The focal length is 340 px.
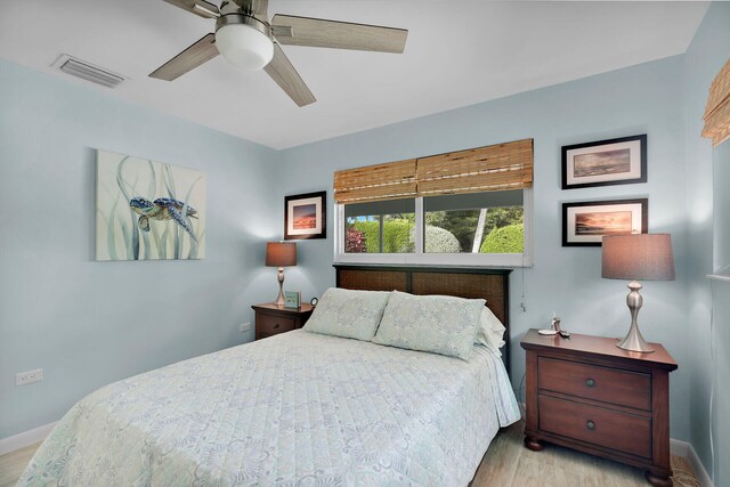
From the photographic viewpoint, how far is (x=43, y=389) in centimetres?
239

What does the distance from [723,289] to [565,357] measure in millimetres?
819

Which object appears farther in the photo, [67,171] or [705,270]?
[67,171]

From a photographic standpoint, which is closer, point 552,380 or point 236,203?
point 552,380

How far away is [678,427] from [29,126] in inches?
183

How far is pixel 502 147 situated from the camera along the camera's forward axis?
2.70 meters

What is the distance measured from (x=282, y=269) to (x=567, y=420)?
9.20 feet

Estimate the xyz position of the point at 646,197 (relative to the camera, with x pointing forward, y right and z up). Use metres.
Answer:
(2.20, 1.81, 0.29)

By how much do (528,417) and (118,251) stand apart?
3.24m

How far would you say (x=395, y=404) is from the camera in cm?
146

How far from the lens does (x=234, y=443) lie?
118 centimetres

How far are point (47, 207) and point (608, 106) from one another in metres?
3.95

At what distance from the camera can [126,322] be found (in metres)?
2.80

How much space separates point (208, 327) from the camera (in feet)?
11.1

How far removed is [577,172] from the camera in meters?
2.40

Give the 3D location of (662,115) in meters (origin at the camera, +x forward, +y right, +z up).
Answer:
(2.18, 1.89, 0.81)

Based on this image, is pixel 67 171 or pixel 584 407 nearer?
pixel 584 407

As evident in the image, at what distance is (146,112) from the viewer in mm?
2934

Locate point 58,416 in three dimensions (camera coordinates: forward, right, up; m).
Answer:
(2.45, -2.19, -1.24)

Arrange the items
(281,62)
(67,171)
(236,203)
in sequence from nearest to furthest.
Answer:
(281,62)
(67,171)
(236,203)

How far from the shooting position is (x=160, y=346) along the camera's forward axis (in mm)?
3016

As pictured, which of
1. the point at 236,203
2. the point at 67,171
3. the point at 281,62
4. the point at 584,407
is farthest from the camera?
the point at 236,203

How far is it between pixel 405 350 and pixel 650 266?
146 centimetres
